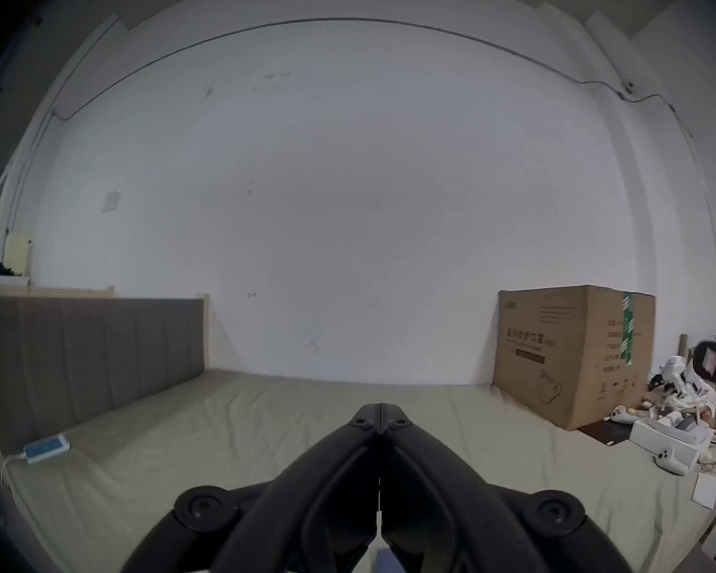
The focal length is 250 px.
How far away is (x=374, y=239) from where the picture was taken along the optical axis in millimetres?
1193

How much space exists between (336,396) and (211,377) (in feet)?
1.98

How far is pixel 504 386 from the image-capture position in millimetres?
1008

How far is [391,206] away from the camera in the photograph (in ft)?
3.94

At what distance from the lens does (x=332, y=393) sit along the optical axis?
97.8 cm

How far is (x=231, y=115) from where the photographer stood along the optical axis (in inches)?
49.27

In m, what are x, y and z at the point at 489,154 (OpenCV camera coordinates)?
(0.748, -0.789, 1.214)

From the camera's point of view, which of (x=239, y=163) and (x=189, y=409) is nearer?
(x=189, y=409)

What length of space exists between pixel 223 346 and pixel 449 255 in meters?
1.24

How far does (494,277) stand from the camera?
46.27 inches

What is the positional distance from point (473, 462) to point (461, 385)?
698 millimetres

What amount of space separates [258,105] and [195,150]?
0.47m

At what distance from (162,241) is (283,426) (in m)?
1.28

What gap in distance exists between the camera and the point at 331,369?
116.1 centimetres

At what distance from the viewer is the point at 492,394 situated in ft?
3.15

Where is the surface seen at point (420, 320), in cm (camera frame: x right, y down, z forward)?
(29.4, 16.2, 116.9)

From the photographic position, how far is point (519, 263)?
117.7 centimetres

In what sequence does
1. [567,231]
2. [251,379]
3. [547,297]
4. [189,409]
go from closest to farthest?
[189,409] < [547,297] < [251,379] < [567,231]

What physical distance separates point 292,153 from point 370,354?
3.674ft

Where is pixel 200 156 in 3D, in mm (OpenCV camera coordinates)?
(-979, -797, 1237)

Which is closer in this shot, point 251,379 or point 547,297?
point 547,297

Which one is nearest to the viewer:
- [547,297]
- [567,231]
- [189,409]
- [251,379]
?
[189,409]

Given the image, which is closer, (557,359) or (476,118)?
(557,359)
